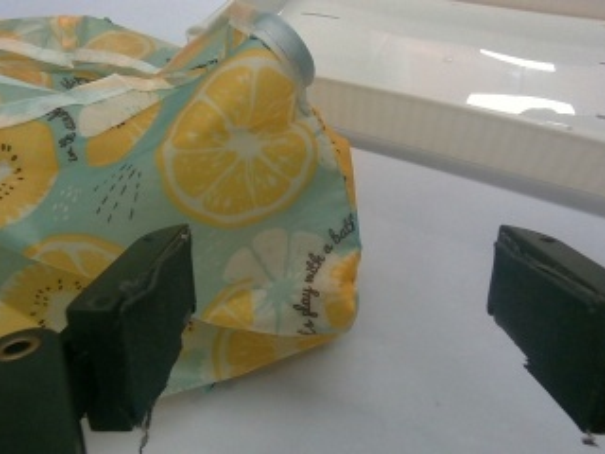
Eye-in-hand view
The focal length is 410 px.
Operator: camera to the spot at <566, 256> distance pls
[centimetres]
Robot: Depth: 8.1cm.
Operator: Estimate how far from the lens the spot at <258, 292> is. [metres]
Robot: The depth is 0.140m.
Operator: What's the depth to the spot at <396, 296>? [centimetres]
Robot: Estimated at 19.5cm.
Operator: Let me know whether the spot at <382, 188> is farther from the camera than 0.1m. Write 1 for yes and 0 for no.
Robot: 1
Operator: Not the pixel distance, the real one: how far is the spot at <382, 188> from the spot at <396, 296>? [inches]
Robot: About 2.6in.
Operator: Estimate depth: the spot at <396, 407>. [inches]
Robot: Its depth is about 6.6in.
